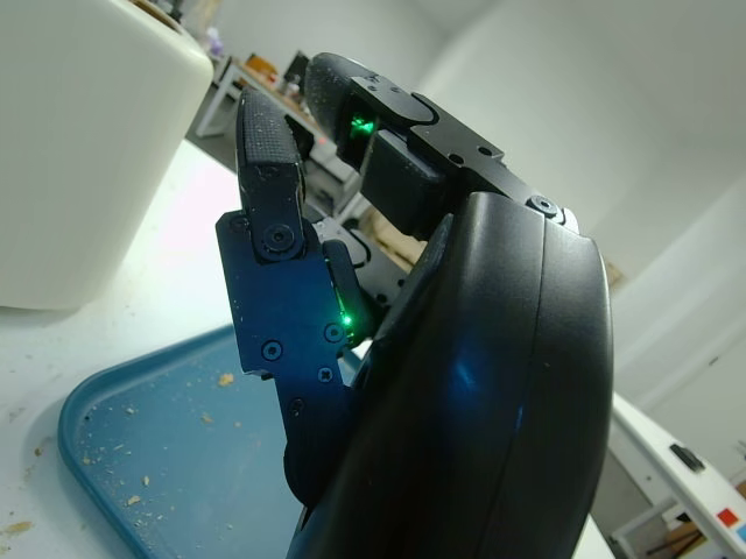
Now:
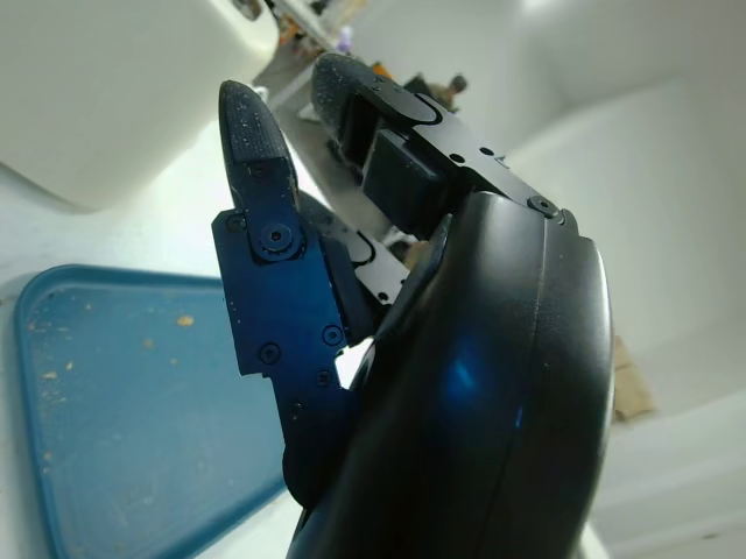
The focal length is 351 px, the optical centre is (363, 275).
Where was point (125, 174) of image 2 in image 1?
[101, 255]
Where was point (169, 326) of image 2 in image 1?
[215, 391]
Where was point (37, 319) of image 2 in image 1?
[87, 449]
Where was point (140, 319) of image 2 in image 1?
[185, 398]
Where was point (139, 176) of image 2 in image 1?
[116, 251]
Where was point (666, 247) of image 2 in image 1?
[581, 131]
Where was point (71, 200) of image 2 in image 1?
[52, 308]
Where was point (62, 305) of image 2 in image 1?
[104, 422]
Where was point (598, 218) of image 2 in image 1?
[514, 127]
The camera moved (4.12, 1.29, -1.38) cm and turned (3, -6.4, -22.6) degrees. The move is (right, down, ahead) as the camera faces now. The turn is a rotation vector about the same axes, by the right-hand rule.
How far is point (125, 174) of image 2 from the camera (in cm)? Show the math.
Match in image 1: (101, 255)
Lens distortion: small
Without the rotation = (101, 255) rotated by (-3, 6.4, 22.6) degrees = (180, 189)
Disparity in x = 180 − 125 = 55 px
Pixels from centre = 180 − 363 = -183 px
Depth = (focal length × move right − pixels from centre × move ahead) ÷ disparity = (351 × 4.12 − (-183) × (-1.38)) ÷ 55 = (1446.12 − 252.54) ÷ 55 = 1193.58 ÷ 55 = 21.7 cm
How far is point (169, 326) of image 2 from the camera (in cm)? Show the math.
Match in image 1: (215, 391)
Lens distortion: small
Without the rotation = (215, 391) rotated by (-3, 6.4, 22.6) degrees = (222, 349)
Disparity in x = 222 − 169 = 53 px
Pixels from centre = 222 − 363 = -141 px
Depth = (focal length × move right − pixels from centre × move ahead) ÷ disparity = (351 × 4.12 − (-141) × (-1.38)) ÷ 53 = (1446.12 − 194.58) ÷ 53 = 1251.54 ÷ 53 = 23.6 cm
